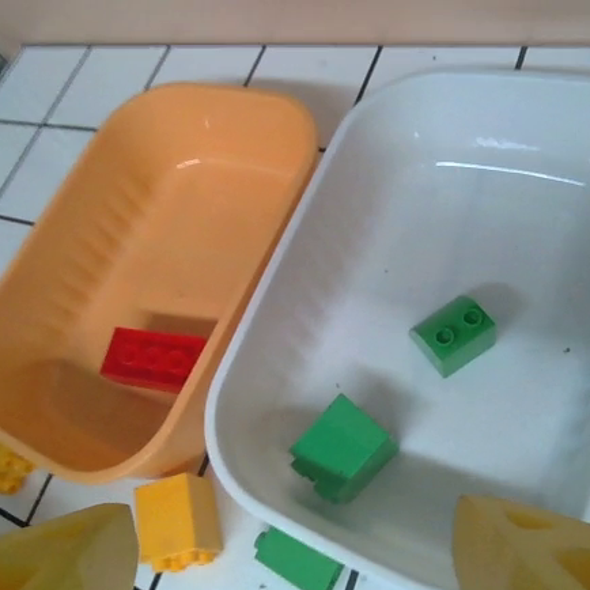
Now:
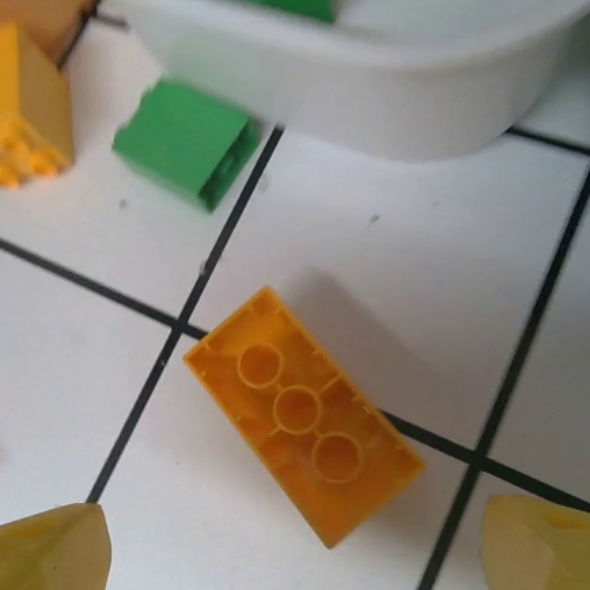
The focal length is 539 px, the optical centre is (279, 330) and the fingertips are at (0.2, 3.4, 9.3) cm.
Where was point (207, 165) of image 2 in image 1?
[320, 587]
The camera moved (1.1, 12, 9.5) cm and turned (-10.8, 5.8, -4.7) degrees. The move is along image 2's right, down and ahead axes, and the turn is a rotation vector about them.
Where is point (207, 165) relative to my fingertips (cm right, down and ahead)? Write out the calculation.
Same point in image 1: (320, 587)
Lens distortion: small
With the camera's turn undone = (320, 587) rotated by (10.8, -5.8, 4.7) degrees = (249, 471)
Parallax in y = 471 − 165 = 306 px
Pixels from centre = 471 − 330 = 141 px
Depth = (focal length × move down − pixels from centre × move ahead) ÷ parallax = (539 × 12 − 141 × 9.5) ÷ 306 = (6468 − 1339.5) ÷ 306 = 5128.5 ÷ 306 = 16.8 cm
Right of the camera = (x − centre x) × depth ÷ focal length = (207 − 279) × 16.8 ÷ 539 = -2.2 cm
Down from the camera = (y − centre y) × depth ÷ focal length = (165 − 330) × 16.8 ÷ 539 = -5.1 cm
Offset = (right, down, depth) − fingertips = (-2.2, -5.1, 16.8) − (0.2, 3.4, 9.3) = (-2.4, -8.5, 7.5) cm
Is that point where the fingertips would close? no
